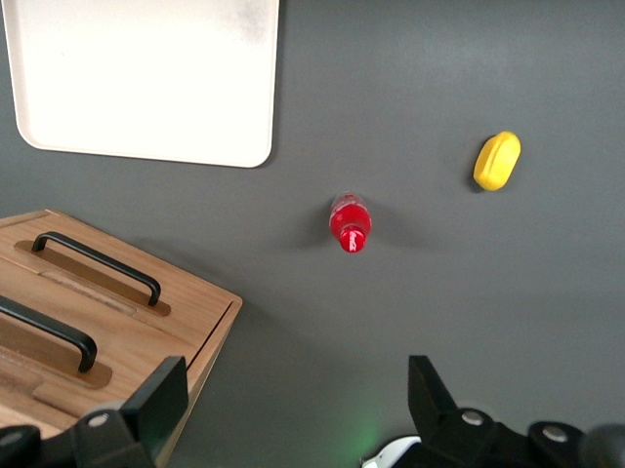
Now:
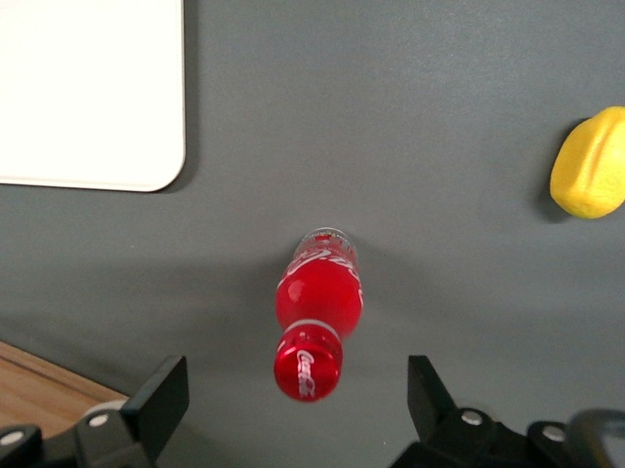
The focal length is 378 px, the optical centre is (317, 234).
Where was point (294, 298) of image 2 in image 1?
[339, 219]
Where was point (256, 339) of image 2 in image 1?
[305, 255]
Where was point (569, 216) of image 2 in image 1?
[483, 189]
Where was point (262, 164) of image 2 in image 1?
[314, 154]
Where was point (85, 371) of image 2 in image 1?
[201, 274]
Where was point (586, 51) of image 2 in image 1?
[495, 98]
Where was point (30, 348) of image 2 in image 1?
[169, 259]
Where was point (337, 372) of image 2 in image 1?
[363, 241]
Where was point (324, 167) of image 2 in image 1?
[349, 157]
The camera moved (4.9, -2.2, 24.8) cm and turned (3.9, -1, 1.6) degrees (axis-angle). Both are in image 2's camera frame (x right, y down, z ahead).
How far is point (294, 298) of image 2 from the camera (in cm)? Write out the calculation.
In image 1: (339, 219)
Lens distortion: small
Without the rotation = (339, 219) rotated by (-3.9, 1, -1.6) degrees = (346, 244)
Disparity in y = 244 - 298 = -54 px
Pixels from centre = 244 - 234 = 10 px
Depth = (focal length * move down - pixels from centre * move ahead) / disparity = (378 * (-2.2) - 10 * 24.8) / (-54) = (-831.6 - 248) / (-54) = -1079.6 / (-54) = 20.0 cm
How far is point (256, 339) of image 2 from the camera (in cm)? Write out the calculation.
In image 1: (305, 255)
Lens distortion: small
Without the rotation = (305, 255) rotated by (-3.9, 1, -1.6) degrees = (313, 281)
Disparity in y = 281 - 339 = -58 px
Pixels from centre = 281 - 234 = 47 px
Depth = (focal length * move down - pixels from centre * move ahead) / disparity = (378 * (-2.2) - 47 * 24.8) / (-58) = (-831.6 - 1165.6) / (-58) = -1997.2 / (-58) = 34.4 cm
